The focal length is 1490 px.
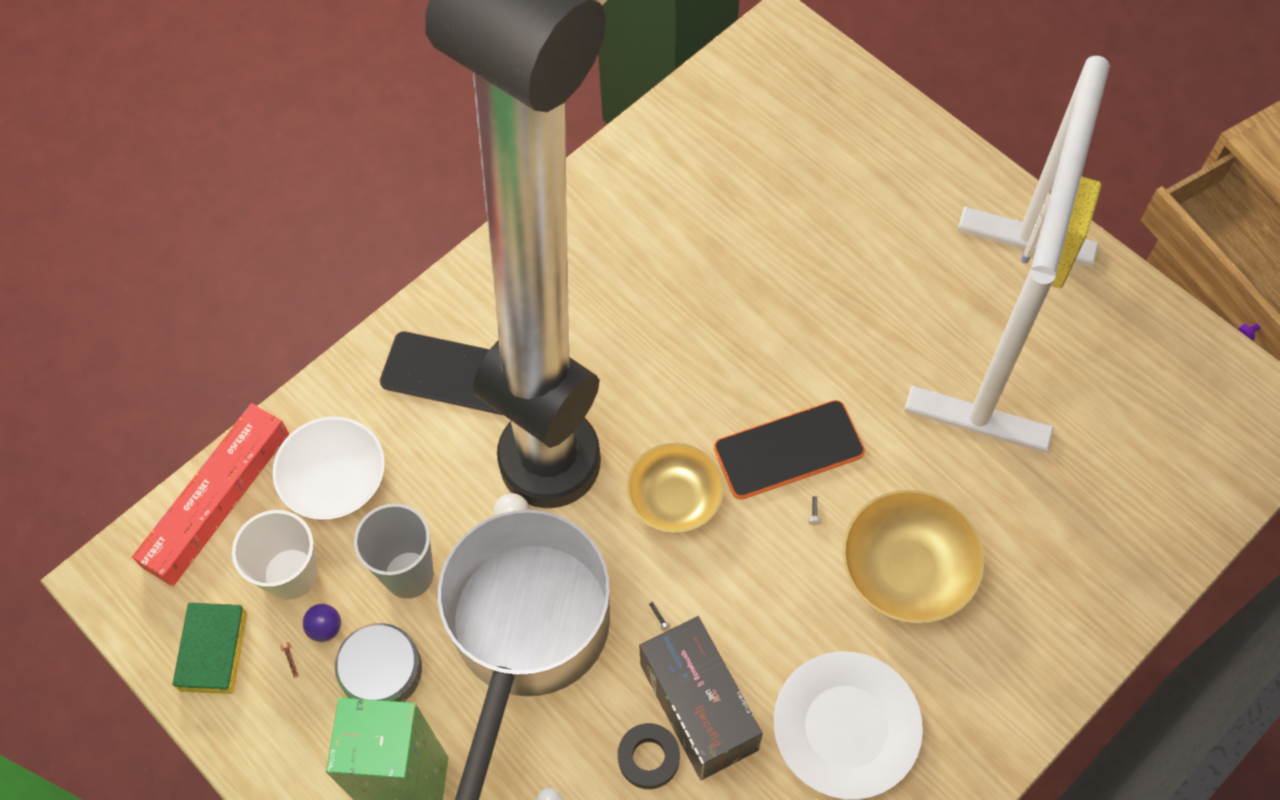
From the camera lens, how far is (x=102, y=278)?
2757 millimetres

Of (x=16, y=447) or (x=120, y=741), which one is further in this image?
(x=16, y=447)

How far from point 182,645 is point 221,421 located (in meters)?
1.15

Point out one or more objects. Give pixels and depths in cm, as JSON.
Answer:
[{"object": "plate", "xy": [848, 725], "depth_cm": 149.7}, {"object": "sponge", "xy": [210, 648], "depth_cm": 152.1}]

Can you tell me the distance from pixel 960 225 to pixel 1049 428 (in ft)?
0.90

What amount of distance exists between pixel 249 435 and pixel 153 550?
0.516 feet

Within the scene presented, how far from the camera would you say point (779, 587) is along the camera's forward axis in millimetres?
1566

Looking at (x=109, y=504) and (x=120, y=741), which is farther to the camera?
(x=109, y=504)

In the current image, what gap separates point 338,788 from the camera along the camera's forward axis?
1.48 m

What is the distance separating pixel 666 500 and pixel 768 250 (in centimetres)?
34.0

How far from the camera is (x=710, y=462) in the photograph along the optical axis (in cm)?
160.1

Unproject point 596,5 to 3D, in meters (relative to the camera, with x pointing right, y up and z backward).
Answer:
(-0.030, 0.268, -1.009)

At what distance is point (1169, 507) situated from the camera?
62.88 inches

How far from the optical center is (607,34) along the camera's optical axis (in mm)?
2631

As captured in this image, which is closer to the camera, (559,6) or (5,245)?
(559,6)

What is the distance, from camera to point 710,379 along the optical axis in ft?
5.49

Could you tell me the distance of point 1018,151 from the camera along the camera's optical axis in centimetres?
284.5

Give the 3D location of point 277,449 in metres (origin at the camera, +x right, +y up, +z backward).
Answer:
(-0.401, -0.055, -1.643)
